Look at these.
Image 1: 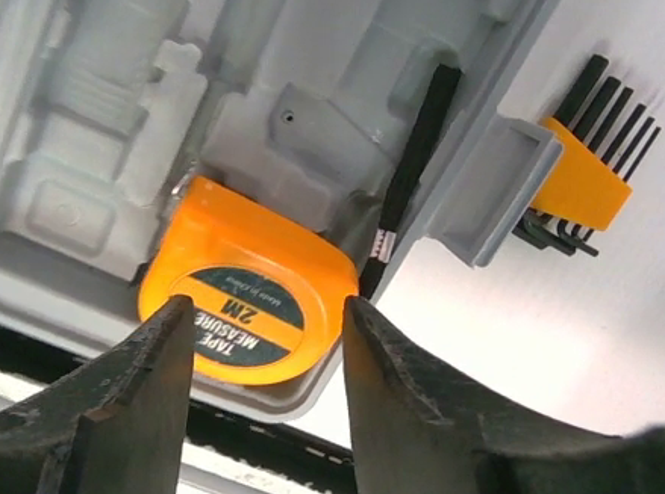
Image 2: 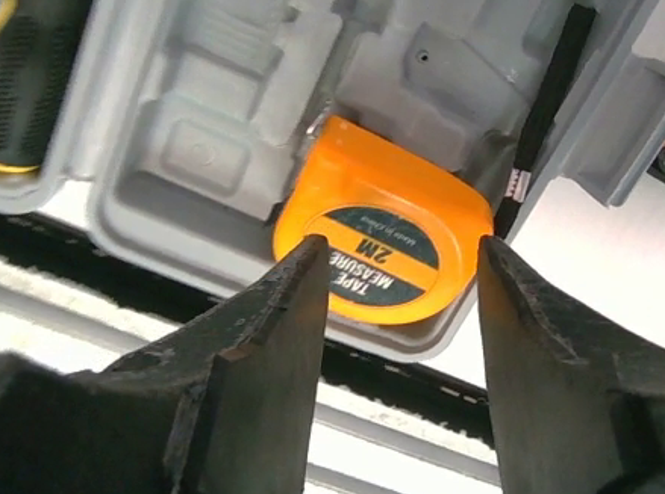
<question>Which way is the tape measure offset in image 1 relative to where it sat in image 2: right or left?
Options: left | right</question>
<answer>left</answer>
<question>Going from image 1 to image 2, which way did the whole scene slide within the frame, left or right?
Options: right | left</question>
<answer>right</answer>
